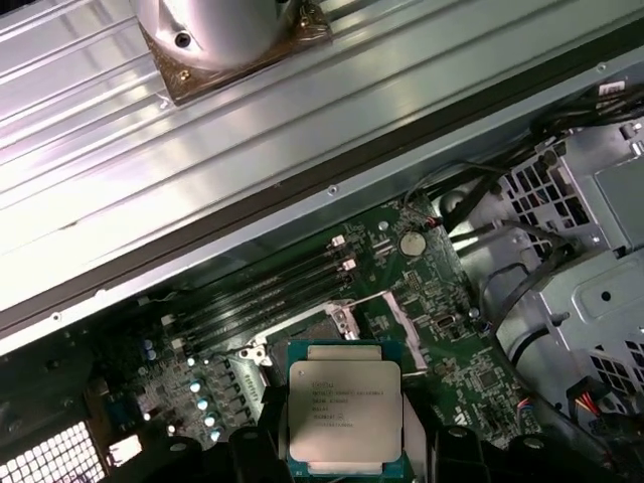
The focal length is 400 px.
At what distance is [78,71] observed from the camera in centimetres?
37.3

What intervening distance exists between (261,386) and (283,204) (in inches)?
7.57

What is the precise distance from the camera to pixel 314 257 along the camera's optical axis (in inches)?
12.77

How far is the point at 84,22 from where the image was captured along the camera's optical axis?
37.7cm

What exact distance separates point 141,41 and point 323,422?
38.7 cm

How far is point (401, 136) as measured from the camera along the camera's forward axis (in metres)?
0.182

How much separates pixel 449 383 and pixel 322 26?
1.080 feet

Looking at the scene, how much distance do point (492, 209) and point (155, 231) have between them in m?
0.300

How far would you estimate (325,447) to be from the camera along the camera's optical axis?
14.5 centimetres

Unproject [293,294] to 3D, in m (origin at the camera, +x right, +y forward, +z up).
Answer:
(-0.023, 0.323, -0.039)

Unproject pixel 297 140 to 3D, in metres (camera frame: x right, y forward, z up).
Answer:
(-0.022, 0.363, 0.097)

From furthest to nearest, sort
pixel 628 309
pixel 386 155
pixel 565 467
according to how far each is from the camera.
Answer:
pixel 628 309 → pixel 386 155 → pixel 565 467

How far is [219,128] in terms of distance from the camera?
1.203 ft

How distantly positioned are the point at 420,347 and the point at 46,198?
1.180ft

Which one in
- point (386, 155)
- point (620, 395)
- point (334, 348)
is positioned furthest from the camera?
point (620, 395)

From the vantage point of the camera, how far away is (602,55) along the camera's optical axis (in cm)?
18.5

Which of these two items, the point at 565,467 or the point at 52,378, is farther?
the point at 52,378

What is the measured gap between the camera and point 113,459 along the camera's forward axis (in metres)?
0.287

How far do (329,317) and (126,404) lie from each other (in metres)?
0.178

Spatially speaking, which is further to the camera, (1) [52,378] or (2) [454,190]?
(2) [454,190]

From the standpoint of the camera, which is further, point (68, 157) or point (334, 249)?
point (68, 157)

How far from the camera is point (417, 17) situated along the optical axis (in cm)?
37.2

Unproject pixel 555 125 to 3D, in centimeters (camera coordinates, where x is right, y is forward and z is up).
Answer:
(15.8, 26.6, 8.2)
